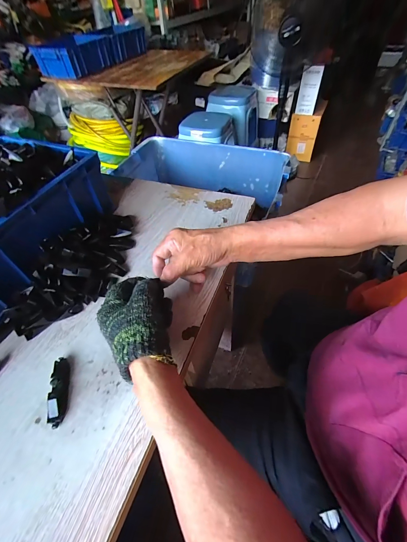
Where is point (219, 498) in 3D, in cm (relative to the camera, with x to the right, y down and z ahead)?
(1.3, 19.2, 21.2)

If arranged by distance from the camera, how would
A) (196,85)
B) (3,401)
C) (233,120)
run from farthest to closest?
(196,85), (233,120), (3,401)

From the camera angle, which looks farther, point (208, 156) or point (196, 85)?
point (196, 85)

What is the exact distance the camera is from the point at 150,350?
259 mm

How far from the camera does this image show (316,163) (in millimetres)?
2207

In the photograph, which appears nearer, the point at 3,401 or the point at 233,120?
the point at 3,401

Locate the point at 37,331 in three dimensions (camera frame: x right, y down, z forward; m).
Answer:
(-0.249, 0.091, 0.378)

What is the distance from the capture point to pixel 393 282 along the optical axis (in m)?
0.672

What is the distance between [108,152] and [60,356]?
1.788 m

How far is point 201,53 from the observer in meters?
1.551

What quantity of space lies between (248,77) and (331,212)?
6.651 feet

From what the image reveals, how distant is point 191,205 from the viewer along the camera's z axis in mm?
556

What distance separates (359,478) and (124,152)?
1999 mm

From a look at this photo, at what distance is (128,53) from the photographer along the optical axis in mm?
1468

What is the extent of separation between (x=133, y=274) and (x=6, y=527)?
0.323 m

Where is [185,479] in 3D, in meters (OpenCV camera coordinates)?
(-0.016, 0.184, 0.222)

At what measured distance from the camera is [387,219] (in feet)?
1.033

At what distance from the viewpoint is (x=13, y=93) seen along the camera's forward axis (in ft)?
6.593

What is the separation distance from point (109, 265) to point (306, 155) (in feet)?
7.239

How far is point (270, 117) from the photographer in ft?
6.383

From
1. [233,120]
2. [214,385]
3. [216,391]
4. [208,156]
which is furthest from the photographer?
[233,120]

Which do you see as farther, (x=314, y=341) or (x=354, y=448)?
(x=314, y=341)

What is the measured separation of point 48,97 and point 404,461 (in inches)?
114.56
